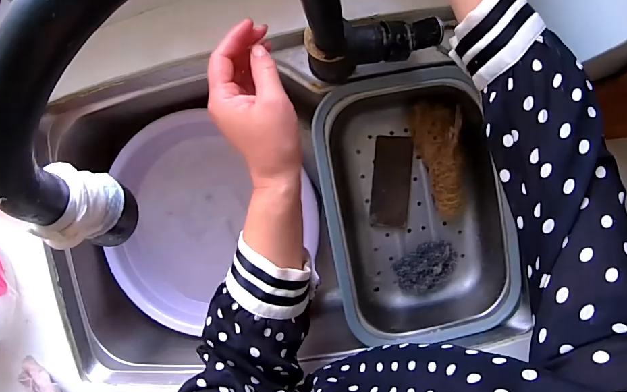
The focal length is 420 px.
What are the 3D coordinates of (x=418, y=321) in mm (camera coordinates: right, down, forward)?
(148, 178, 552)

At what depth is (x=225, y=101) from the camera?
299 millimetres

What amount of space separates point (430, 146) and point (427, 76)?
9.3 cm

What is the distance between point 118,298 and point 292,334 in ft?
1.239

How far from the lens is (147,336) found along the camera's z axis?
0.577 metres

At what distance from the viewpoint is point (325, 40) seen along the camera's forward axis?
333 millimetres

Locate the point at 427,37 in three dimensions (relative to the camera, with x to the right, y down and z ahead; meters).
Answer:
(0.107, -0.146, 0.355)

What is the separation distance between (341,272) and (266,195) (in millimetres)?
196

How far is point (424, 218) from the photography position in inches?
22.01

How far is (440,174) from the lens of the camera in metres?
0.507

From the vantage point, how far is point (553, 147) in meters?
0.228

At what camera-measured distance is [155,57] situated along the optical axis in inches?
18.28

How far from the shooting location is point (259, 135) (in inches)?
11.85

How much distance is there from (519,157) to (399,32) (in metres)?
0.195

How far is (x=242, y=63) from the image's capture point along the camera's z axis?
30.9 centimetres

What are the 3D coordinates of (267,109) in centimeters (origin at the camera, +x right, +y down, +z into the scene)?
(-3.3, -6.3, 29.6)
